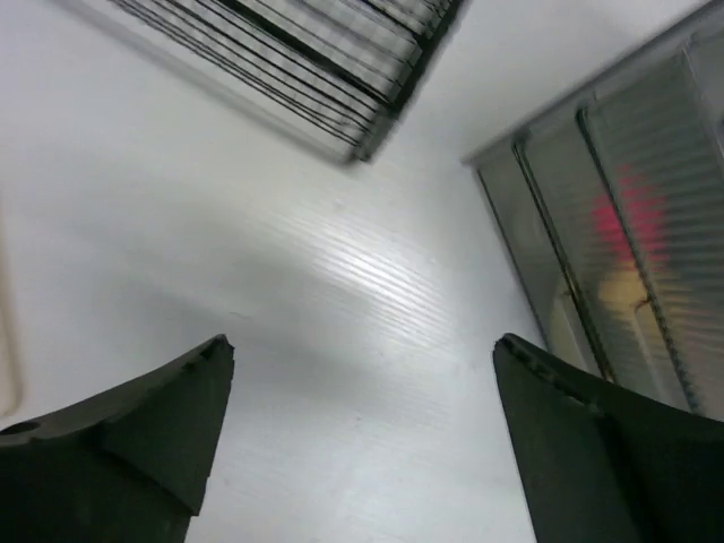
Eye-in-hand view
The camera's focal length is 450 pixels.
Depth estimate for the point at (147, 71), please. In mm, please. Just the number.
244

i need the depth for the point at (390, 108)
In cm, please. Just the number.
26.6

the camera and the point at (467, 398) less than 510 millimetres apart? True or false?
True

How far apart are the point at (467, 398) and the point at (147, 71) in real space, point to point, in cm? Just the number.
26.7

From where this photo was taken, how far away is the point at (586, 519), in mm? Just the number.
87

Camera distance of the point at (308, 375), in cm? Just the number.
26.2

